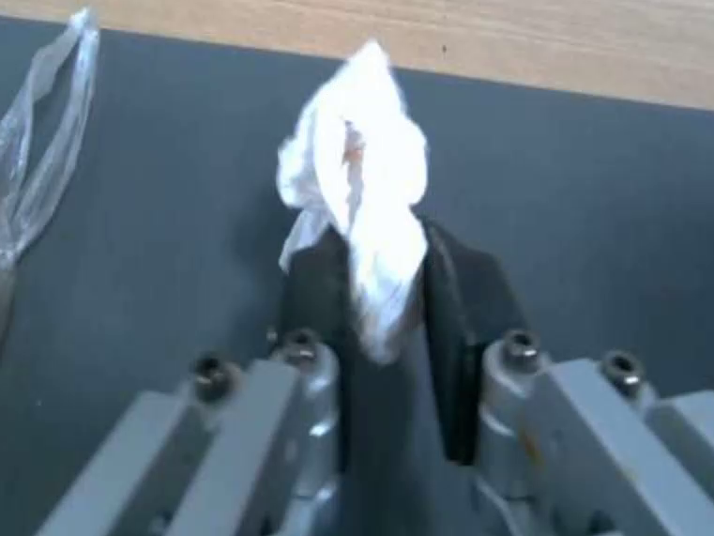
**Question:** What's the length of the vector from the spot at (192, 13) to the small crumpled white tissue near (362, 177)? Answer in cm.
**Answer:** 12.7 cm

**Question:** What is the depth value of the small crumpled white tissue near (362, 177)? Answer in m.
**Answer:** 0.111 m

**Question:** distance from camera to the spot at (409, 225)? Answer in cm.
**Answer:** 11.1 cm

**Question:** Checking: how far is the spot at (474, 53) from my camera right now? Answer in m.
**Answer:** 0.222 m

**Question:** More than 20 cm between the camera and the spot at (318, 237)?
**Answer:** no

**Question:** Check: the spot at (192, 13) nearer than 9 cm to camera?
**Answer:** no

